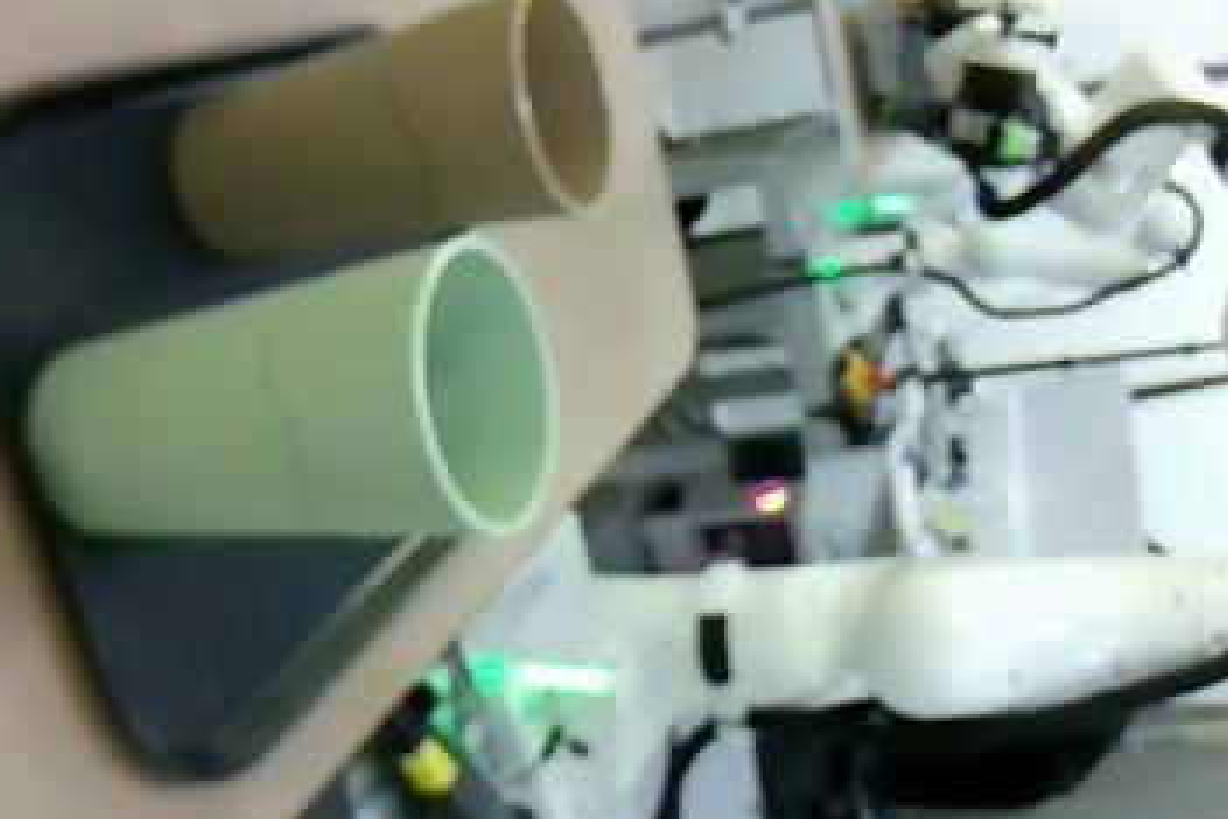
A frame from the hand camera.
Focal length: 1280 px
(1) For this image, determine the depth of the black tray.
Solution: 42.6 cm.
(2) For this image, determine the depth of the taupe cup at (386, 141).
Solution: 43.1 cm.
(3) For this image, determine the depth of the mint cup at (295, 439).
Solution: 34.6 cm.
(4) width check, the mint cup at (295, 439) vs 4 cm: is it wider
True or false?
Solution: True.
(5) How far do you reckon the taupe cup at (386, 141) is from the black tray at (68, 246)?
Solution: 11.9 cm.
